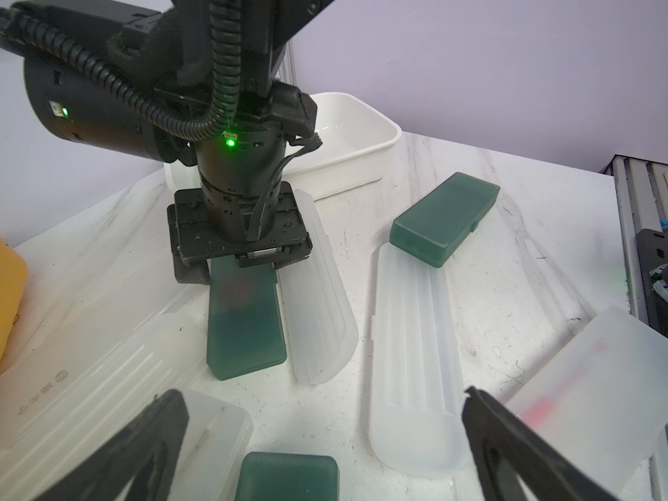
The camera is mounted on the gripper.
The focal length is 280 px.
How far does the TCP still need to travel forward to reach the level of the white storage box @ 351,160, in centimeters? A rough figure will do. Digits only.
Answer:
36
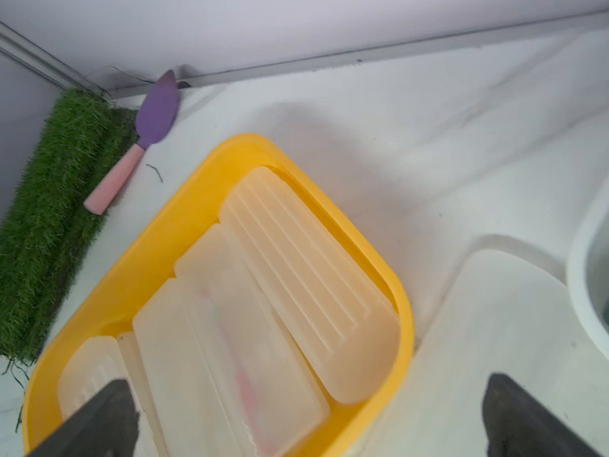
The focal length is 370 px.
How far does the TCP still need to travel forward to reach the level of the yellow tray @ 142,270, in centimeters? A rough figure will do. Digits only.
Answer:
25
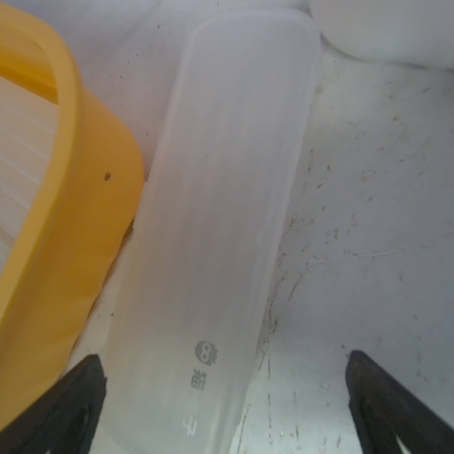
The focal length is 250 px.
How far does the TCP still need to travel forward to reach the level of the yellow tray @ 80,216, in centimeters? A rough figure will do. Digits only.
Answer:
3
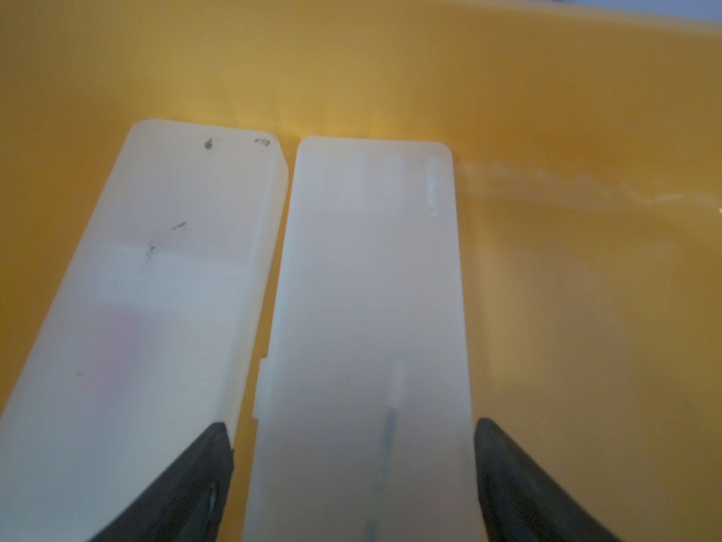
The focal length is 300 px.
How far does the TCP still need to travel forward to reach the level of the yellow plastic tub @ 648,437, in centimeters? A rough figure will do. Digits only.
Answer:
2
